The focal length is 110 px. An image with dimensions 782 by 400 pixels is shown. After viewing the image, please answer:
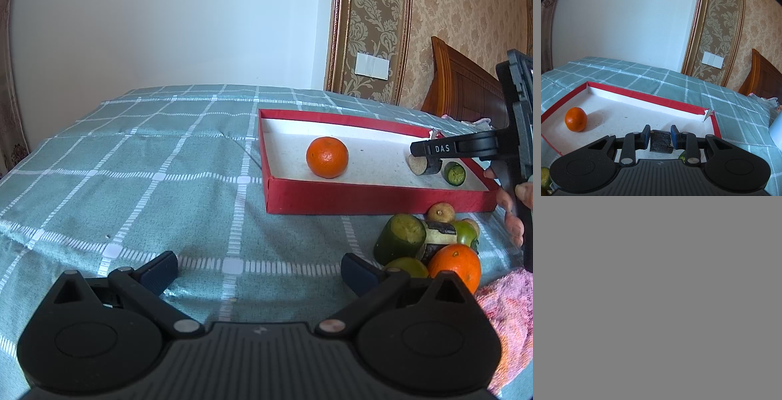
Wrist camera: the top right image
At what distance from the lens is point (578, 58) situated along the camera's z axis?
0.719 m

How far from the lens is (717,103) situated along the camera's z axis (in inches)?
13.72

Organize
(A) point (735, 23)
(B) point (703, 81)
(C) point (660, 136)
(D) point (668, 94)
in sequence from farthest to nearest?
1. (A) point (735, 23)
2. (B) point (703, 81)
3. (D) point (668, 94)
4. (C) point (660, 136)

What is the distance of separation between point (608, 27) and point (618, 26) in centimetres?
7.3

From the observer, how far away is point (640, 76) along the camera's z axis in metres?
0.413

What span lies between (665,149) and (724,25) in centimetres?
86.3

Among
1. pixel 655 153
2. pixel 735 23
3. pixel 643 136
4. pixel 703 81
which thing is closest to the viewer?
pixel 643 136

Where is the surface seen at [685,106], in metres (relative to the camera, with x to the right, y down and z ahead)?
(0.052, 0.018, 0.245)

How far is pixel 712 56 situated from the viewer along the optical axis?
0.704m

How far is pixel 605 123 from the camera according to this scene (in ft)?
0.623

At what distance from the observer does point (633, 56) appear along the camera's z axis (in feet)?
2.528

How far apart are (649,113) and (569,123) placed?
0.161m

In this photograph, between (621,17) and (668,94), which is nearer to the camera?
(668,94)

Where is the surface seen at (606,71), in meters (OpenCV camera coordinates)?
(-0.221, -0.107, 0.411)

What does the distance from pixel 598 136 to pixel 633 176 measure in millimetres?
154

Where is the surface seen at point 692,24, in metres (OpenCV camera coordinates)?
(0.200, -0.467, 0.590)

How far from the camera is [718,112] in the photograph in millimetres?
306

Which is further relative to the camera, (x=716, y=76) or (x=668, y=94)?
(x=716, y=76)

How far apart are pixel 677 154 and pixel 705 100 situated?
0.240 metres

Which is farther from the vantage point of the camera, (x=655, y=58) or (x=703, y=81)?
(x=655, y=58)

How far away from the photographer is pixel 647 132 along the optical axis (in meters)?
0.111

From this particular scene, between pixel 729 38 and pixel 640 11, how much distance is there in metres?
0.657

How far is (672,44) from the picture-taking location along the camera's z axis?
74.2 cm
